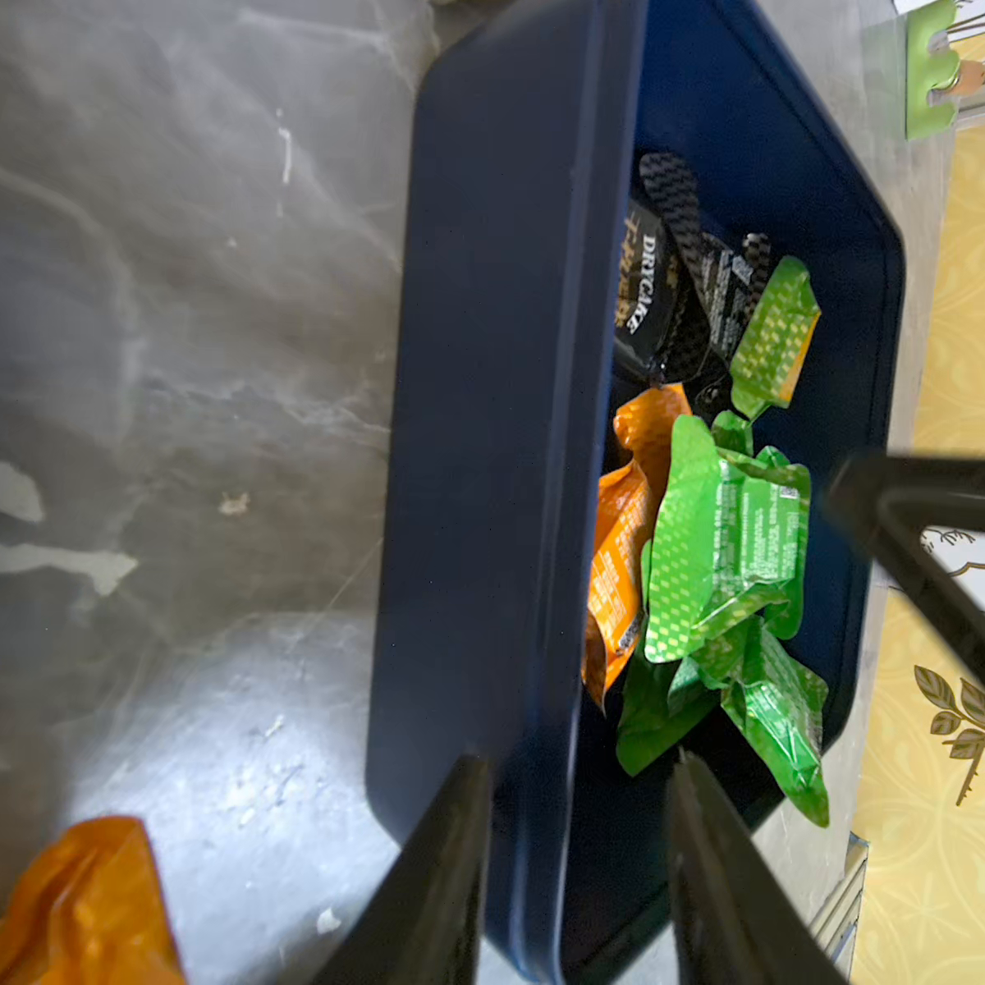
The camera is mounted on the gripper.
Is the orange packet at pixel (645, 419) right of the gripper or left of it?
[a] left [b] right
[b]

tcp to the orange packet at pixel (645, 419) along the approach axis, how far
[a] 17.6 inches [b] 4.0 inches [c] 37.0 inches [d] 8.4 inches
[b]

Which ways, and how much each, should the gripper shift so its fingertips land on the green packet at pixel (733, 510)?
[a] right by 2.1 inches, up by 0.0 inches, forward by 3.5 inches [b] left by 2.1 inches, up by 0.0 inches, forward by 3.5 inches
[a]

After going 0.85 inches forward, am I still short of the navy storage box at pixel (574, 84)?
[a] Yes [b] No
[a]

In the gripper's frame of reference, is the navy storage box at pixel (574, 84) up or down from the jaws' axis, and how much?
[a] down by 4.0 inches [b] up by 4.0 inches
[b]

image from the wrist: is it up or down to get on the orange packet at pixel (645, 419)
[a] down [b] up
[b]

